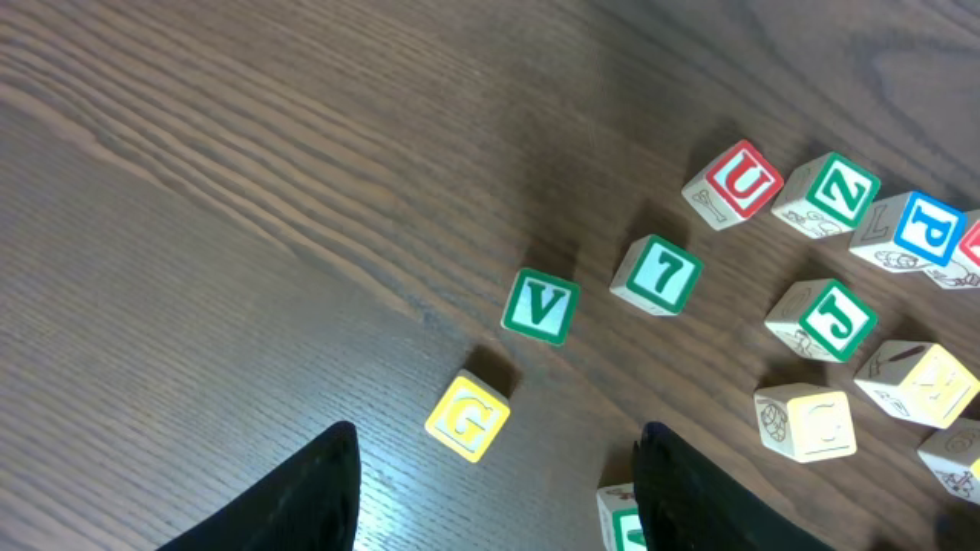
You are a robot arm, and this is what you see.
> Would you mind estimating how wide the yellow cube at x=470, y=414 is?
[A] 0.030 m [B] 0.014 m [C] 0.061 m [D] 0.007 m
[A]
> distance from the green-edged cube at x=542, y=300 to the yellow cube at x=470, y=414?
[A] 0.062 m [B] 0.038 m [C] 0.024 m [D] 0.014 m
[A]
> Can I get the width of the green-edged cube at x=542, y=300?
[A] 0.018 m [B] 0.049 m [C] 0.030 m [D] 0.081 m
[C]
